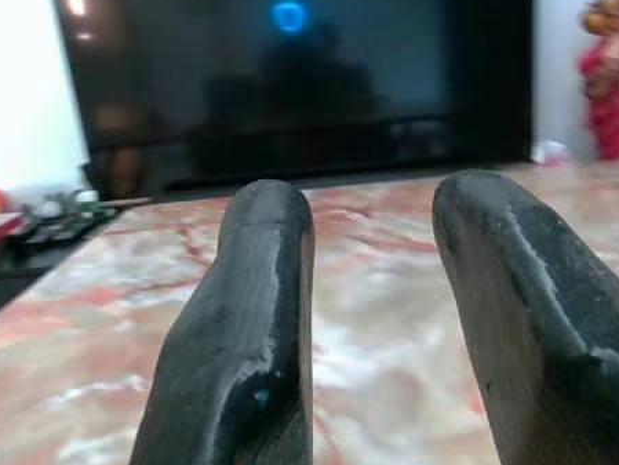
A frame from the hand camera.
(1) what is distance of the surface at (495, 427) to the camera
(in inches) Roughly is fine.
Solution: ~3 inches
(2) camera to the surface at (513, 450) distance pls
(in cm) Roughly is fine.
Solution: ~7 centimetres
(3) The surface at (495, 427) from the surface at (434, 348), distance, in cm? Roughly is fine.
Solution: ~34 centimetres
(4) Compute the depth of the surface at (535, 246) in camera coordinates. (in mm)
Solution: ~70 millimetres
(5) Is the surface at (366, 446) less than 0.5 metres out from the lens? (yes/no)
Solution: Yes
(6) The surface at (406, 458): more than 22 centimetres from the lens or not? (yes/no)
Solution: Yes
